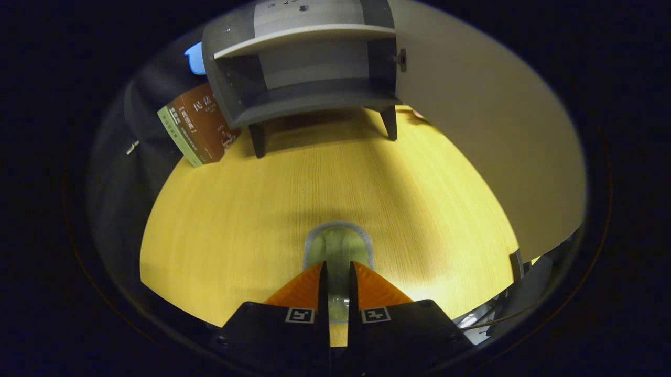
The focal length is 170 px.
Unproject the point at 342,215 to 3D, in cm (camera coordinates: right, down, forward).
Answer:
(0.4, 3.5, 25.3)

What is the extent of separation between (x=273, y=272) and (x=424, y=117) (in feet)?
1.081

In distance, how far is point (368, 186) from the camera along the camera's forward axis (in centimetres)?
28.1

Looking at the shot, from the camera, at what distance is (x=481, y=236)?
198mm

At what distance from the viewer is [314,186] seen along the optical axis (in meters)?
0.293

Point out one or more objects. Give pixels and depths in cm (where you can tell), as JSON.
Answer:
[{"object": "yellow wooden table", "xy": [236, 225], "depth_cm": 26.1}, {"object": "small grey cabinet", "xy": [309, 99], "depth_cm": 28.1}, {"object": "clear glass cup", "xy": [338, 246]}, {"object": "hinge", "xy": [401, 58]}]

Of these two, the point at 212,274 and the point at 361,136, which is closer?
the point at 212,274

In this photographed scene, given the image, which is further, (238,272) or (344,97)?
(344,97)

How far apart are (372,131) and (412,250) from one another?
0.312 metres

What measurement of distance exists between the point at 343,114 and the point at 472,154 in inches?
15.89

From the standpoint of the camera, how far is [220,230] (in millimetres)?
257

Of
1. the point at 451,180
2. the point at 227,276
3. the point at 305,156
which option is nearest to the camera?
the point at 227,276

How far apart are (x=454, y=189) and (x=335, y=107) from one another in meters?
0.269

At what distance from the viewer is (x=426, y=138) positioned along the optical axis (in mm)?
352

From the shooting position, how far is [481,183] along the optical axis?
25.9 centimetres

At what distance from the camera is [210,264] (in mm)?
217

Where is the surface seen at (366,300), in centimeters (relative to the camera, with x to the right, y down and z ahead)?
(1.6, 7.2, 8.4)

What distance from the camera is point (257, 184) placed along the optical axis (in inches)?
12.37
